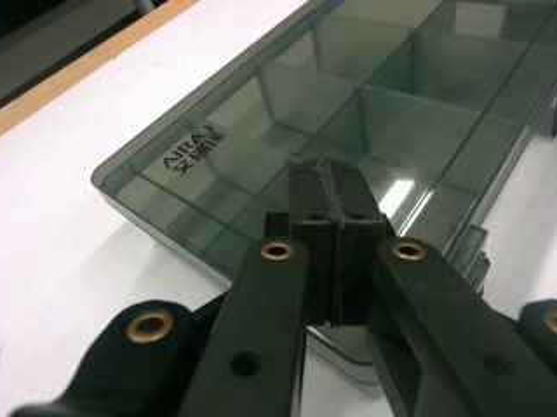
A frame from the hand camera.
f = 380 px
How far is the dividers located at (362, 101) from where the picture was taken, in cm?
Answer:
16.2 centimetres
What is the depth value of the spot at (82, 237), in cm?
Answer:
20.3 centimetres
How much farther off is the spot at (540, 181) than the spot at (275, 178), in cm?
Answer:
2.1 centimetres
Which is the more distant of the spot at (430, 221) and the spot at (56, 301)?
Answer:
The spot at (56, 301)
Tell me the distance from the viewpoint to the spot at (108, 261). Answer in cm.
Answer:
18.7 centimetres
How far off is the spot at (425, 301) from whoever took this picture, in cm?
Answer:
6.1 centimetres
